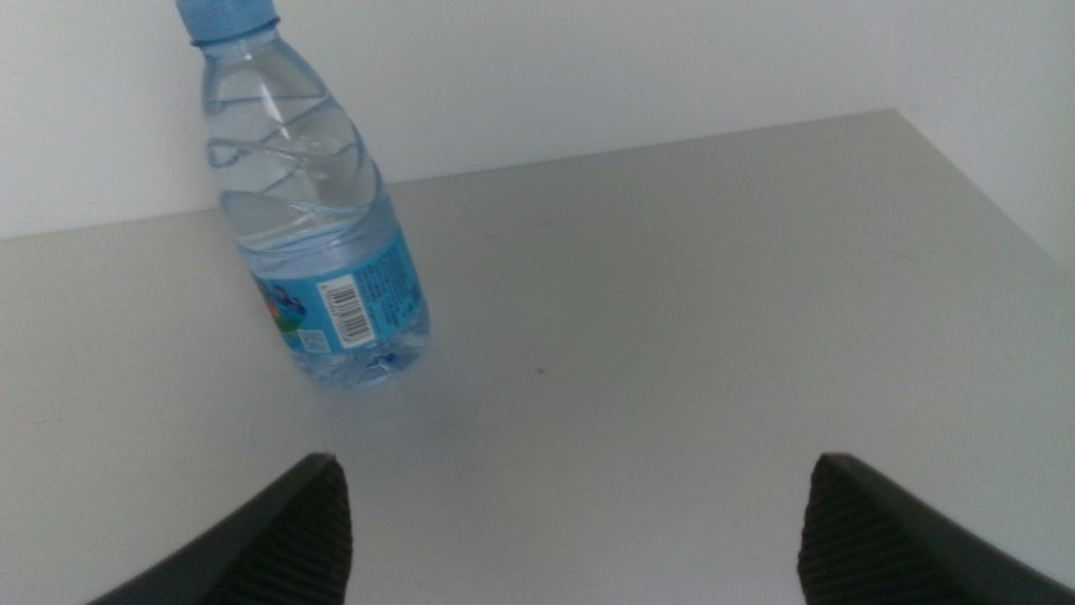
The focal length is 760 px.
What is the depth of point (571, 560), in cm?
24.6
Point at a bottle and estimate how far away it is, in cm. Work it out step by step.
Pixel: (304, 195)
Endpoints: (224, 214), (367, 152)
Size in the image = √((367 - 224)² + (214 - 152)²) = 156 px
Real size ≈ 6.4 cm
Distance = focal length · real size / size in the image = 760 · 6.4 / 156 = 31.2 cm
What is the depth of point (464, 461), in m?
0.293
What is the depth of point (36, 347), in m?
0.436
